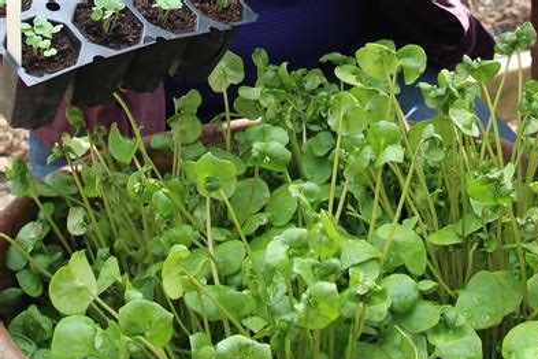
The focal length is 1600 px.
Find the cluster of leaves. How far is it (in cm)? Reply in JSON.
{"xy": [40, 36], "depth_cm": 102.4}
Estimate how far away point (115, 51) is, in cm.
101.8
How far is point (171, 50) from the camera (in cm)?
106.2
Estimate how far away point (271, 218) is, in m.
1.14
